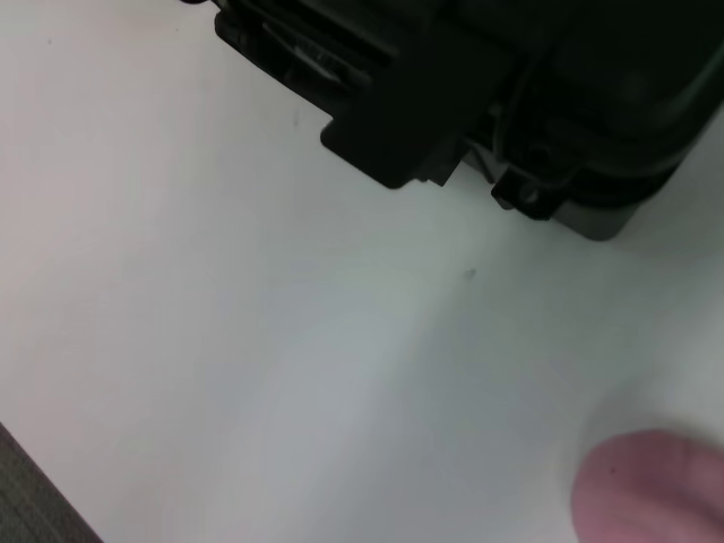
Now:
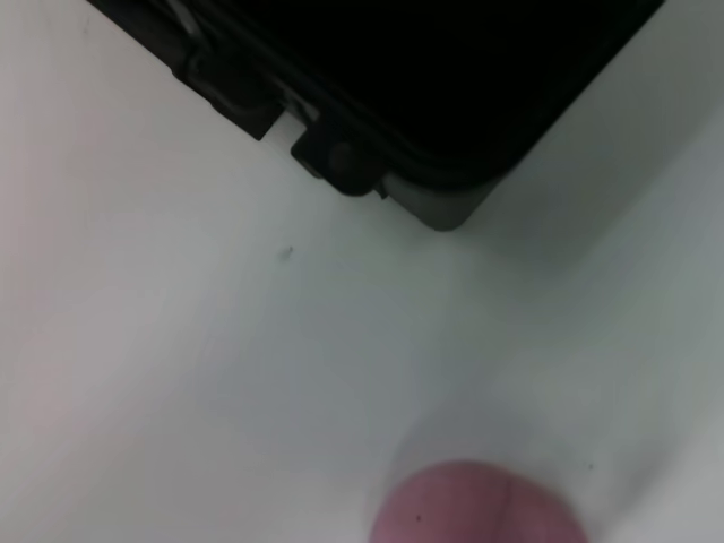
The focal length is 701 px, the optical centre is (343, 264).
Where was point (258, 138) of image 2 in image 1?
[441, 184]
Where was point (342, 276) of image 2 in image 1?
[519, 286]
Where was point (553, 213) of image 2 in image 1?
[696, 215]
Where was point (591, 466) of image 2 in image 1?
out of view
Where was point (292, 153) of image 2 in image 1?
[491, 192]
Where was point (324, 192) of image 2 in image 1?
[496, 221]
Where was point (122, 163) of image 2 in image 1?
[333, 218]
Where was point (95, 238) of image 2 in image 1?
[319, 277]
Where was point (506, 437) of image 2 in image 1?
[678, 406]
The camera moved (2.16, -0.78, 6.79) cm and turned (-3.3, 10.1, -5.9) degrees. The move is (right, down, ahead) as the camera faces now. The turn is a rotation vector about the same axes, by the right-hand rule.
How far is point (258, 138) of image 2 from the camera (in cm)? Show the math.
Match in image 1: (441, 184)
Lens distortion: small
Without the rotation = (441, 184) rotated by (3.3, -10.1, 5.9) degrees = (327, 148)
Shift in x = 327 − 258 = 69 px
Pixels from centre = 327 − 343 = -16 px
Depth = (focal length × move right − pixels from centre × move ahead) ÷ shift = (701 × 2.16 − (-16) × 6.79) ÷ 69 = (1514.16 − (-108.64)) ÷ 69 = 1622.8 ÷ 69 = 23.5 cm
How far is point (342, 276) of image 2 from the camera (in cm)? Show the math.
Match in image 1: (519, 286)
Lens distortion: small
Without the rotation = (519, 286) rotated by (3.3, -10.1, 5.9) degrees = (391, 257)
Shift in x = 391 − 342 = 49 px
Pixels from centre = 391 − 343 = 48 px
Depth = (focal length × move right − pixels from centre × move ahead) ÷ shift = (701 × 2.16 − 48 × 6.79) ÷ 49 = (1514.16 − 325.92) ÷ 49 = 1188.24 ÷ 49 = 24.2 cm
